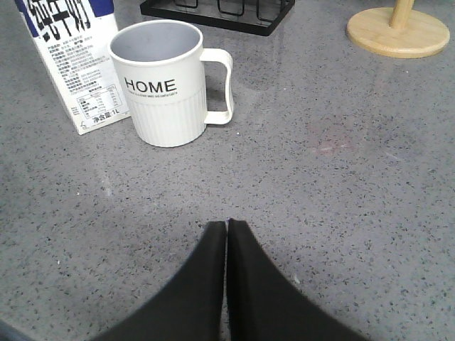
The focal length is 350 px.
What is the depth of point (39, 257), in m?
0.27
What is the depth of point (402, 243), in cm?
26.9
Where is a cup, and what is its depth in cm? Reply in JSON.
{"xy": [164, 82], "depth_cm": 29.6}
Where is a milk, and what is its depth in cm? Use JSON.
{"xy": [72, 67], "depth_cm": 33.1}
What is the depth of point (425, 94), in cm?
39.8
